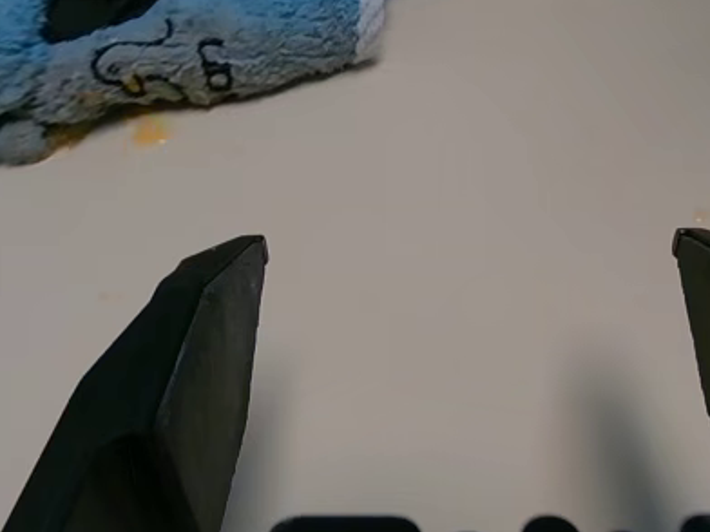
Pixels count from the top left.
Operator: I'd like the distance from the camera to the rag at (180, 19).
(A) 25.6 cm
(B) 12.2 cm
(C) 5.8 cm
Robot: A
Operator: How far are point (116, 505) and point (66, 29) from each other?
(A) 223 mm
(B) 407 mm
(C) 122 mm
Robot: A
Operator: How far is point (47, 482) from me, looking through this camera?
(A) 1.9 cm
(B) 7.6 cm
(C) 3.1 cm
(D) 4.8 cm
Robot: B
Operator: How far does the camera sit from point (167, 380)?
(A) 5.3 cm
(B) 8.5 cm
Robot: B
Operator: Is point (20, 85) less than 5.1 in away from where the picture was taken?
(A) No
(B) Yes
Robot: A
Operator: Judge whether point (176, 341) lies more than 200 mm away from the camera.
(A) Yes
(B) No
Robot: B
